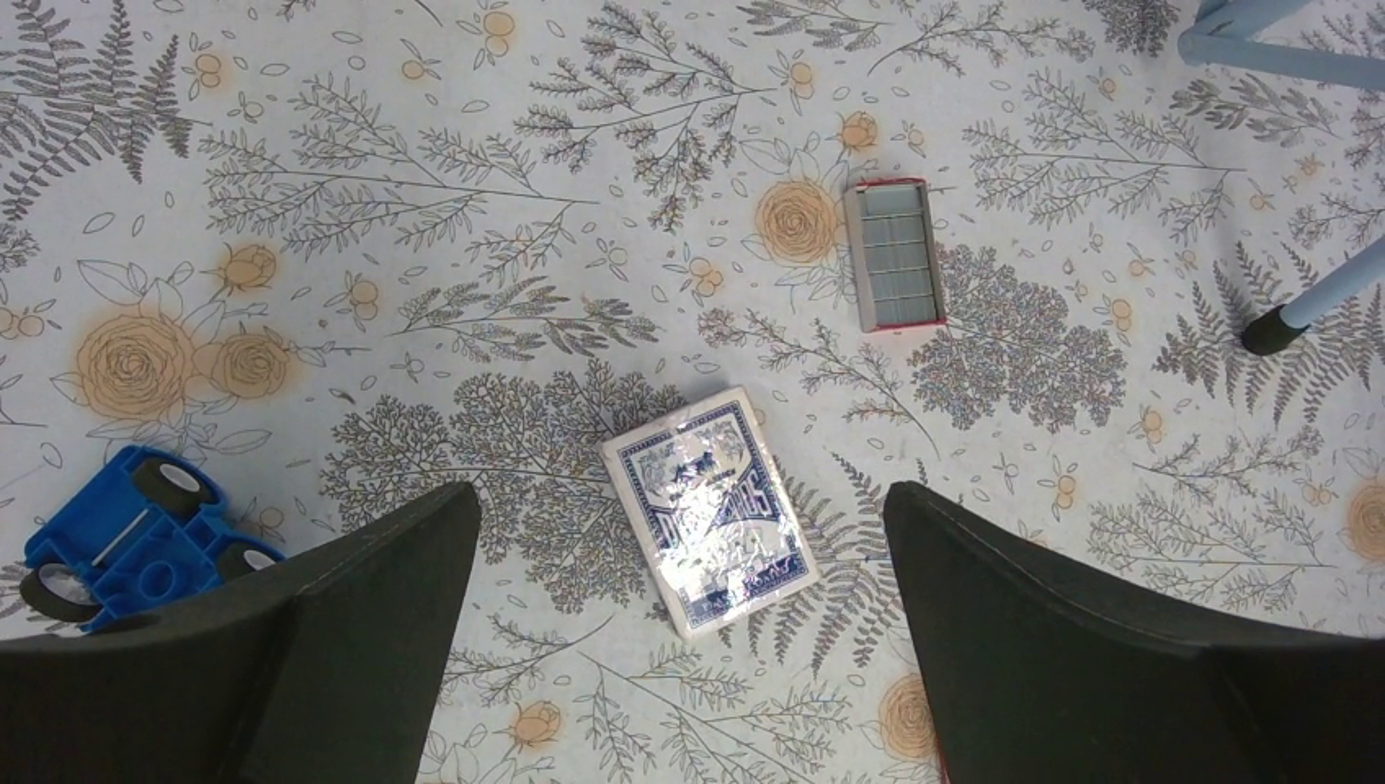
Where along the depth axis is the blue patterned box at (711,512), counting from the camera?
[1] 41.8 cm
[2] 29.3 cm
[2] 29.3 cm
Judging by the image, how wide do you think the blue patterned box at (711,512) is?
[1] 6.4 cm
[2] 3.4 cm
[1] 6.4 cm
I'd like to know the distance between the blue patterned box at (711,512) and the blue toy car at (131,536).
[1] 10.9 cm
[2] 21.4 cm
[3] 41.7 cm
[2] 21.4 cm
